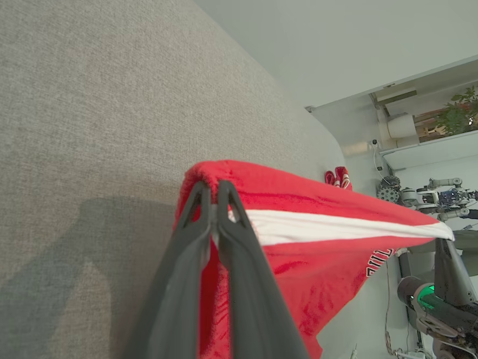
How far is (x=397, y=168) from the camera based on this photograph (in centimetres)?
339.8

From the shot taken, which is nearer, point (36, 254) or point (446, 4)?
point (36, 254)

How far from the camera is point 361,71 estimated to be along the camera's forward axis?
0.793m

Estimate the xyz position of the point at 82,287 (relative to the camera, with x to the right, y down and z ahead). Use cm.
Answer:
(-8.5, 5.9, 13.5)

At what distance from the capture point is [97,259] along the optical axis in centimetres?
14.3

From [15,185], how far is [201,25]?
24.8 centimetres

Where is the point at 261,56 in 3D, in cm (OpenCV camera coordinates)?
(6.2, -34.4, 73.9)

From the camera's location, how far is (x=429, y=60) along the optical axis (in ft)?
2.441

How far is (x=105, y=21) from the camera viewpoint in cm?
17.3

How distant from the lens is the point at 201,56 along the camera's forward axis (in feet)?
0.861

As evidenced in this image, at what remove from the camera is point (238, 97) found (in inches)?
11.98

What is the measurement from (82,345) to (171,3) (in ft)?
0.939

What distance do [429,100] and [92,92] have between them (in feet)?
14.280

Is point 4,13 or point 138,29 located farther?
point 138,29

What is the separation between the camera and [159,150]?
0.623 ft

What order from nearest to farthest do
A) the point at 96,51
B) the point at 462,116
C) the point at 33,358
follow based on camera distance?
the point at 33,358
the point at 96,51
the point at 462,116

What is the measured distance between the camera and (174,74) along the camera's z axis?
0.221 metres

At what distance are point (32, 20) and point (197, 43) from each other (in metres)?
0.157

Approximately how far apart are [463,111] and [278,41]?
12.819 feet

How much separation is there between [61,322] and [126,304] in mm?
37

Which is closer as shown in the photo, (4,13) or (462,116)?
(4,13)

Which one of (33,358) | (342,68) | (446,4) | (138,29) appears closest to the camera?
(33,358)

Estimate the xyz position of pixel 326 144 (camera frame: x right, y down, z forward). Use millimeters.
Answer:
(186, -77, 591)
